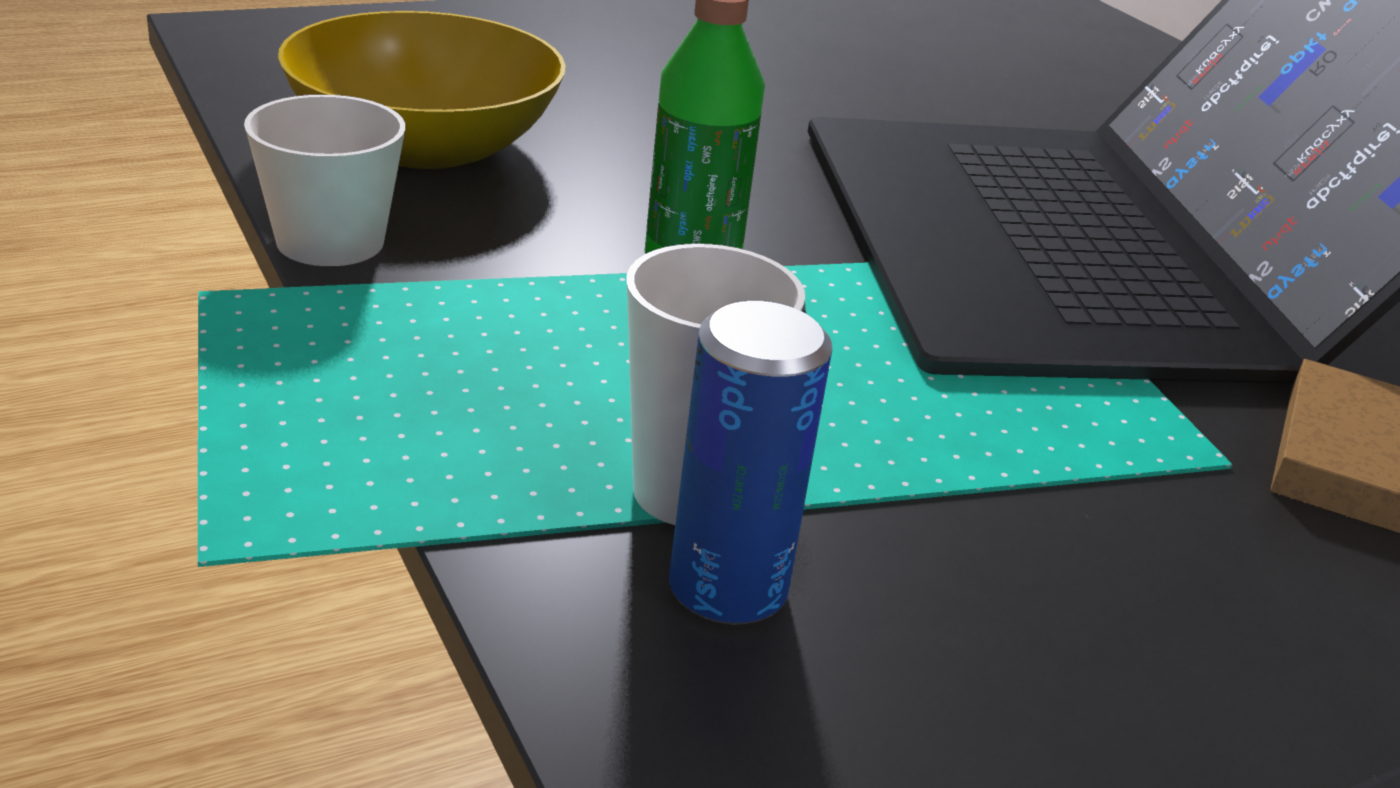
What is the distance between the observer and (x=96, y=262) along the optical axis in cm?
240.7

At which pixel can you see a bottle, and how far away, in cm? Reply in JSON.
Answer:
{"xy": [706, 133], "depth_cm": 81.9}

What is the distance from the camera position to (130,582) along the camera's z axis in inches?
69.27

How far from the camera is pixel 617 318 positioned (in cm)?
81.8

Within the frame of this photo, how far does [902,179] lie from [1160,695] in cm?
48.6

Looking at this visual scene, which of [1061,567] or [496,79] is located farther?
[496,79]

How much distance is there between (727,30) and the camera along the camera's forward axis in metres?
0.805

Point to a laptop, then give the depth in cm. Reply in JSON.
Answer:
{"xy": [1152, 211], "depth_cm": 99.8}

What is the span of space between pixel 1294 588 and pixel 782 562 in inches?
10.22

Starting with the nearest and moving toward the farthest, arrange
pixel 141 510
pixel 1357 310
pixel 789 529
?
pixel 789 529 → pixel 1357 310 → pixel 141 510

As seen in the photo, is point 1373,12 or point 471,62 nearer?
point 1373,12

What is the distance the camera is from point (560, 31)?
4.031 feet

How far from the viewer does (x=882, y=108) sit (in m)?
1.154

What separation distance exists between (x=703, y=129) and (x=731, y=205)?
53 millimetres

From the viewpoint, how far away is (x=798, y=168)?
1.034m

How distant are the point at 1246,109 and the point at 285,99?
2.103ft

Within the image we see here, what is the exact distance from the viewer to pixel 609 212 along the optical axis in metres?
0.940

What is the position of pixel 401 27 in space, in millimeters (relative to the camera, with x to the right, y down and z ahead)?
(-218, -268, 1042)

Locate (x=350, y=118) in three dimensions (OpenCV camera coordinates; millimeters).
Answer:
(-212, -167, 864)
